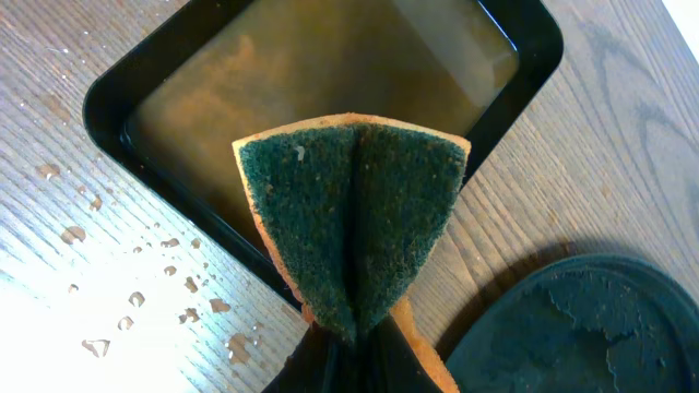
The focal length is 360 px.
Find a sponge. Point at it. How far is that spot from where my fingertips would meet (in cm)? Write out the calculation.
Where the fingertips would meet: at (349, 322), depth ≈ 9.5 cm
Sponge: at (351, 175), depth ≈ 7.9 cm
Ahead = object depth - fingertip depth = 7.9 - 9.5 = -1.6 cm
Right of the fingertips ≈ 0.1 cm
Down from the fingertips ≈ -3.9 cm
Distance = √(ahead² + right² + down²) = √((-1.6)² + 0.1² + (-3.9)²) = 4.2 cm
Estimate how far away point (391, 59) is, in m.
0.26
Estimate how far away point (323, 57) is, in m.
0.24
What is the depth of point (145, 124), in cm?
20.9
